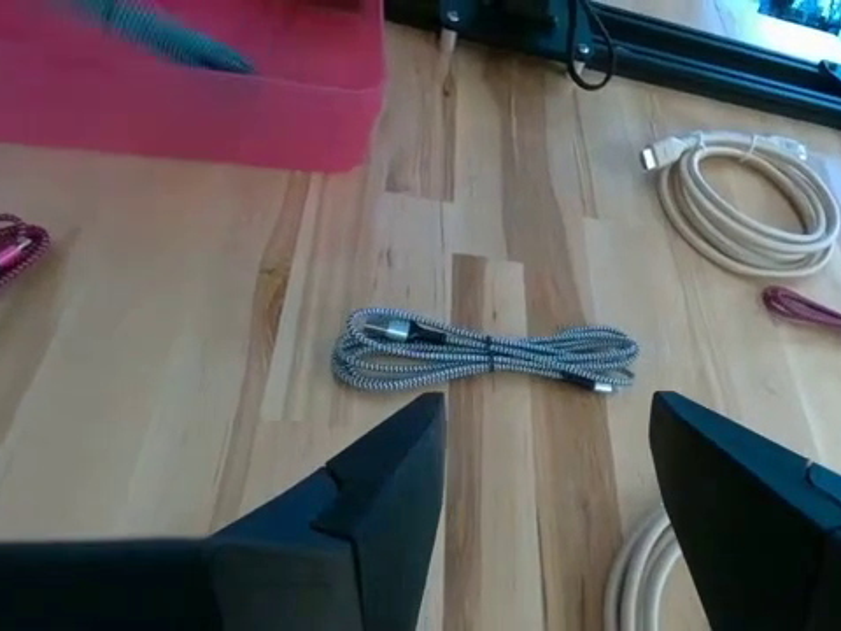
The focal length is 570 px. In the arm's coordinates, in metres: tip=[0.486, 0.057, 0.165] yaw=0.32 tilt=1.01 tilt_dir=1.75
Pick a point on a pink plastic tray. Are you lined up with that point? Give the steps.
Pink plastic tray: pixel (42, 81)
Spot straight below the gripper: (438, 586)
Gap right in the picture ≈ -0.216 m
Gap up in the picture ≈ 0.201 m
Picture right, in the arm's axes = (cos(yaw), sin(yaw)) = (cos(0.32), sin(0.32)) = (0.949, 0.315)
Picture up, in the arm's axes = (-sin(yaw), cos(yaw)) = (-0.315, 0.949)
Move = gap right × picture right + gap up × picture up = -0.216 × (0.949, 0.315) + 0.201 × (-0.315, 0.949) = (-0.268, 0.123) m
Goal = tip + move = (0.486, 0.057) + (-0.268, 0.123) = (0.218, 0.180) m
Length of the move = √((-0.268)² + 0.123²) = 0.295 m
Lined up (within 0.02 m)? 0.295 ≥ 0.02, so no
